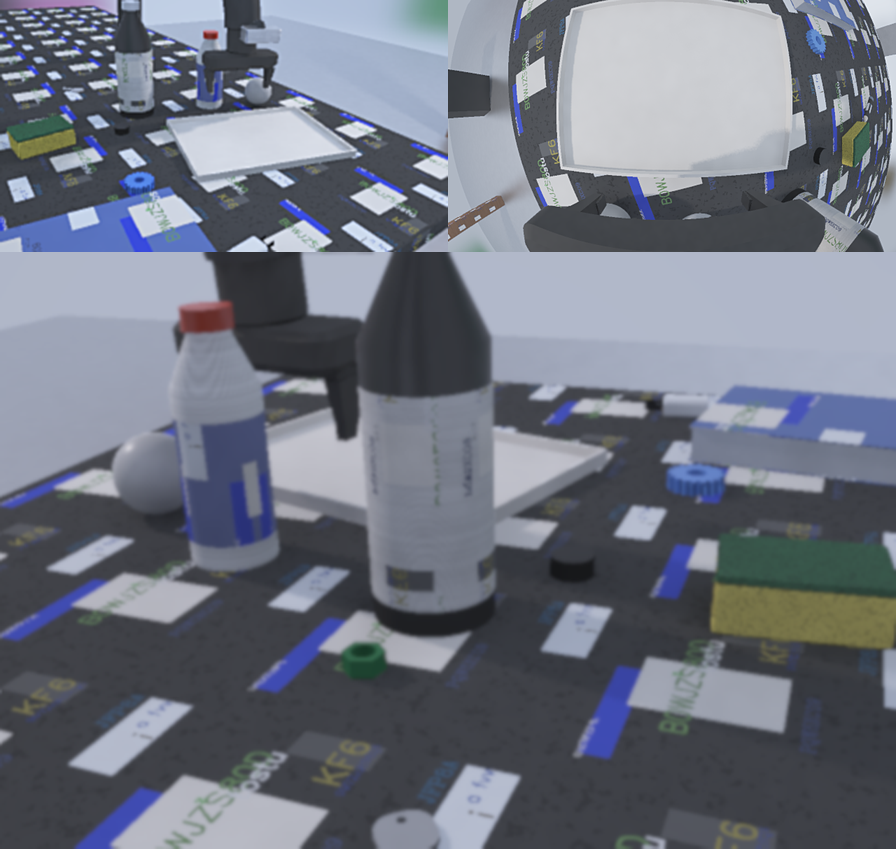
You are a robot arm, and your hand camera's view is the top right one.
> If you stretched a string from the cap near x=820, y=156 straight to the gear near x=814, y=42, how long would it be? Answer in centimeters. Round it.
17cm
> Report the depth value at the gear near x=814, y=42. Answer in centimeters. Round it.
15cm
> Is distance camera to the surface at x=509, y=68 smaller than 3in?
No
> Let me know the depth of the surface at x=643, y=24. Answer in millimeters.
151mm
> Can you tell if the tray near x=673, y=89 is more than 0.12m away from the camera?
Yes
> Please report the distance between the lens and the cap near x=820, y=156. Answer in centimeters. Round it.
16cm
